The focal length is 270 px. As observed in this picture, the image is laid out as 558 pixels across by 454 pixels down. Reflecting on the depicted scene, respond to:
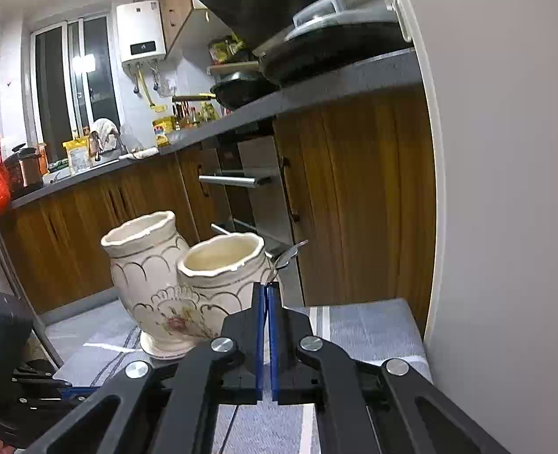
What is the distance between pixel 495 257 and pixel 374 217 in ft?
0.895

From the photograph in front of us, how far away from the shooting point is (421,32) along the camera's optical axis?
164 millimetres

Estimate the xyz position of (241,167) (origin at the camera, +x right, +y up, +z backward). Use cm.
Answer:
(-11.1, 18.0, -80.6)

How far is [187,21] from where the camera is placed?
1211 mm

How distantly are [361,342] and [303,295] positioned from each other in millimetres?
506

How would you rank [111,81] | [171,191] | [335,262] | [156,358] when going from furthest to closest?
[111,81] > [171,191] > [335,262] > [156,358]

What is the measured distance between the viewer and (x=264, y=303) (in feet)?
0.358

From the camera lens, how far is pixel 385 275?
458 mm

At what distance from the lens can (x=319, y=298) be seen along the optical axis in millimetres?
680

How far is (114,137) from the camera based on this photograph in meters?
1.599

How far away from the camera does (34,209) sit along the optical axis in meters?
1.048

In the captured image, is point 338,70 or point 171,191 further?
point 171,191

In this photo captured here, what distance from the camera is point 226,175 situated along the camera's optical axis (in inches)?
36.23

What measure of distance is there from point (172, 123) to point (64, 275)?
125.9 cm

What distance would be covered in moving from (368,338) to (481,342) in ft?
0.400

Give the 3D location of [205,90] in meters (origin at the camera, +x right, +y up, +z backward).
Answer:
(-0.534, 1.012, -1.777)

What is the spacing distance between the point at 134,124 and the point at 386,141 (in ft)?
6.442

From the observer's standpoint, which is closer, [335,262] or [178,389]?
[178,389]

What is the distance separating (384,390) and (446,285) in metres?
0.225

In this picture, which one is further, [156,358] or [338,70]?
[338,70]

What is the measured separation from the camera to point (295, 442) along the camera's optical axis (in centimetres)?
16.1

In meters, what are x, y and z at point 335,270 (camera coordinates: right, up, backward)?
(0.126, -0.096, -0.585)

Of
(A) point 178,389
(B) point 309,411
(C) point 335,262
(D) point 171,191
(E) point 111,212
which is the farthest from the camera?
(D) point 171,191
